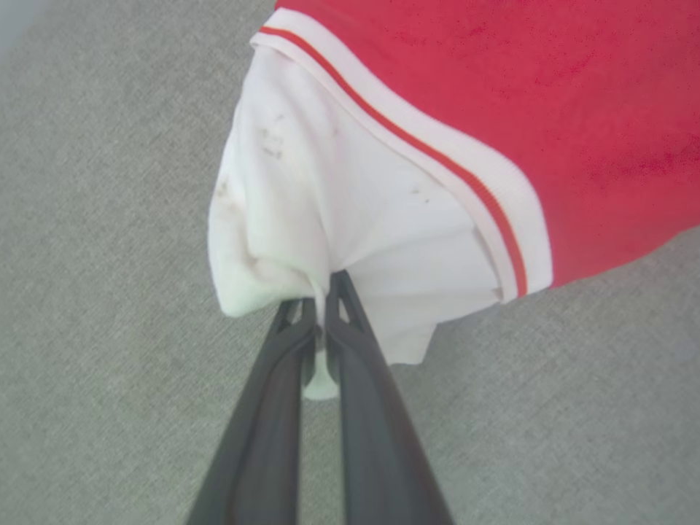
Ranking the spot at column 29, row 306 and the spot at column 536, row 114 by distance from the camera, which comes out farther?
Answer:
The spot at column 29, row 306
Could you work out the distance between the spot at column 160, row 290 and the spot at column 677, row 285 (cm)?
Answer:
23.5 centimetres
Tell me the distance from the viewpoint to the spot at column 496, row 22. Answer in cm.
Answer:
15.1 centimetres
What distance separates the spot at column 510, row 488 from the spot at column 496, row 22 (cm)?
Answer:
20.3 centimetres
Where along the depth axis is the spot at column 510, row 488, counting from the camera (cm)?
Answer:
15.8 centimetres
